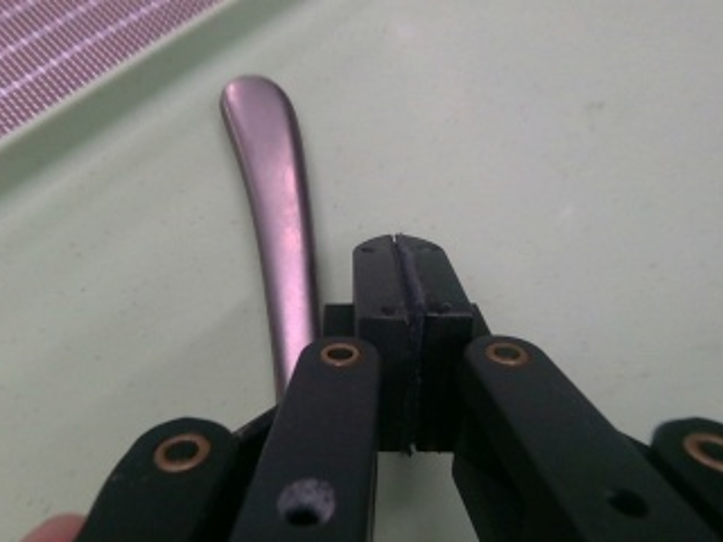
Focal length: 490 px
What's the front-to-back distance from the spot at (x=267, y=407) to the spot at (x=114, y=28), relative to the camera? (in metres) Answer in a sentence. The camera's distance to the spot at (x=114, y=28) is greater than its distance to the spot at (x=267, y=407) by 0.037 m.
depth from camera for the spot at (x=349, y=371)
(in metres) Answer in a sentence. From the viewpoint of this photo, the spot at (x=349, y=371) is 0.069 m away.
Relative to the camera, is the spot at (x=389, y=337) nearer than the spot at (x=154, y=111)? yes
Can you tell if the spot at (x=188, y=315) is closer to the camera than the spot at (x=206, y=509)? no
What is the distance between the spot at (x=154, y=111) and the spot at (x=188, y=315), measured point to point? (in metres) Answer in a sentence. In the real scene, the spot at (x=154, y=111) and the spot at (x=188, y=315) are separated by 0.058 m, point to point.
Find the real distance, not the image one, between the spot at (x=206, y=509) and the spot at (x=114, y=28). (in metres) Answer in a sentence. Measured point to point, the spot at (x=206, y=509) and the spot at (x=114, y=28) are 0.144 m apart.
